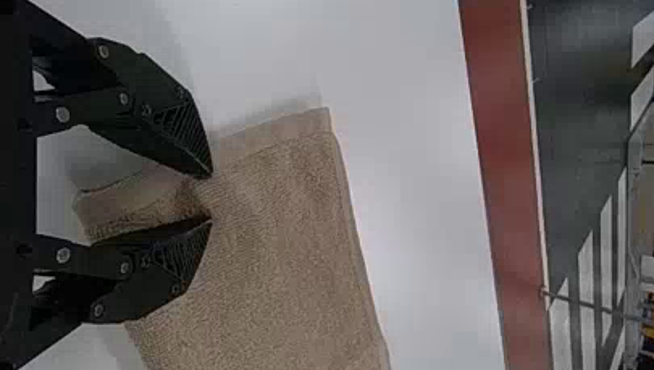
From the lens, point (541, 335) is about 320.5cm away.
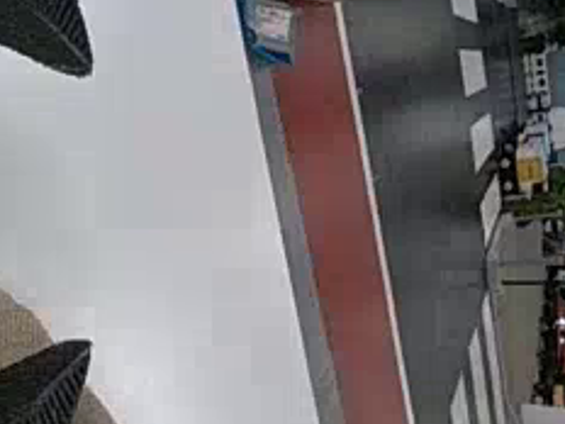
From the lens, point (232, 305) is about 43.5cm away.
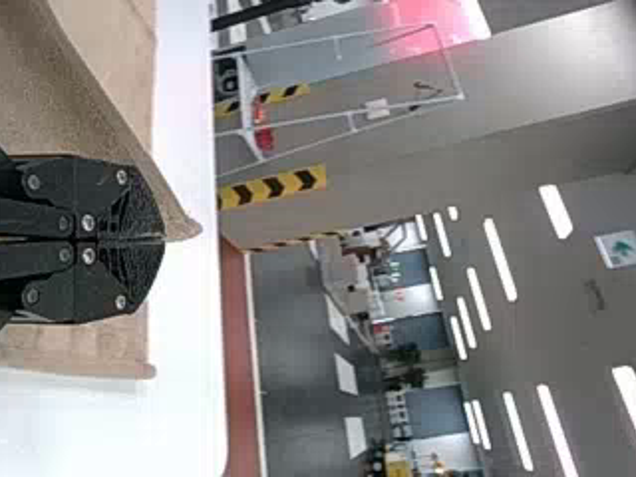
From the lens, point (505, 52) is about 243.7cm away.
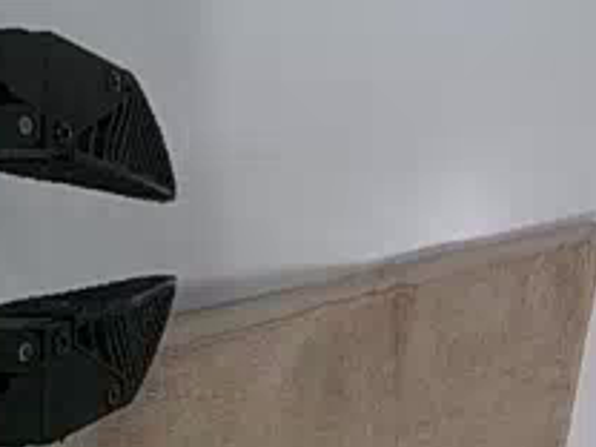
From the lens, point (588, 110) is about 34.8cm away.
